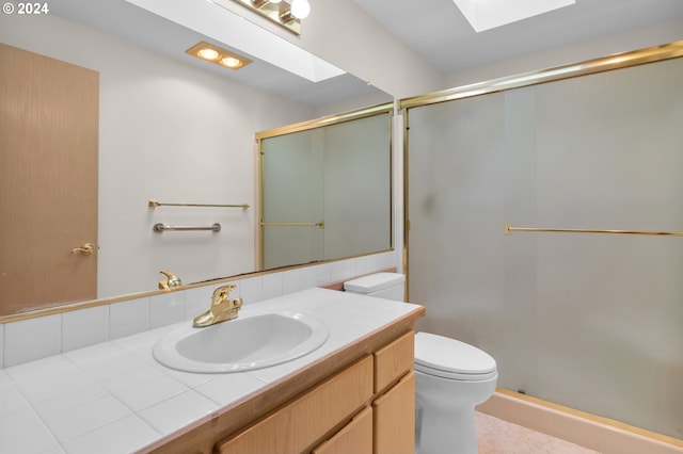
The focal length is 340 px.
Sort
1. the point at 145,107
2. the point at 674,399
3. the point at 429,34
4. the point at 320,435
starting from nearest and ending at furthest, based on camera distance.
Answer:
the point at 320,435 < the point at 145,107 < the point at 674,399 < the point at 429,34

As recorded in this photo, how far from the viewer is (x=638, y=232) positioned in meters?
1.65

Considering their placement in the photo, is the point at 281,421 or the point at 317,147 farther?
the point at 317,147

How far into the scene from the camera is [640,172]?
1657 millimetres

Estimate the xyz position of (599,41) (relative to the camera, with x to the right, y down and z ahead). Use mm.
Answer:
(1732, -1251, 2277)

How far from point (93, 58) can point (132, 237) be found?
19.4 inches

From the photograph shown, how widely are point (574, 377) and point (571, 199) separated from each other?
0.95 m

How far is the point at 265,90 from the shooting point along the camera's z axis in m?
1.38

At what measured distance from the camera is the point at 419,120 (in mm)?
2234

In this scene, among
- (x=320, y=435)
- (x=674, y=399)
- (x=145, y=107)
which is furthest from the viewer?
(x=674, y=399)

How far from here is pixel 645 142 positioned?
1.65 m

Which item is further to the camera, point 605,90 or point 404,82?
point 404,82

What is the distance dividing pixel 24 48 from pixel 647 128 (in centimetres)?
238

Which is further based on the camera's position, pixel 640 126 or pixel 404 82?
pixel 404 82

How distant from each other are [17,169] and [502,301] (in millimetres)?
2158

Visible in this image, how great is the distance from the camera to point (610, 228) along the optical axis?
1720 millimetres

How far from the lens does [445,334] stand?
2189 mm

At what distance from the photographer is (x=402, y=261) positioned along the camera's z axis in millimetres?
2297

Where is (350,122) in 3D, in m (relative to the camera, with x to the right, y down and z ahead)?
(0.05, -0.60, 1.92)

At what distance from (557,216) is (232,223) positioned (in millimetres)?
1689

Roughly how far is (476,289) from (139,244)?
1807mm

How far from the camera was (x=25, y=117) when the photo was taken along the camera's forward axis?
79 centimetres

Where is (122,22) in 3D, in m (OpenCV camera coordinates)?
(-0.61, -0.57, 0.95)
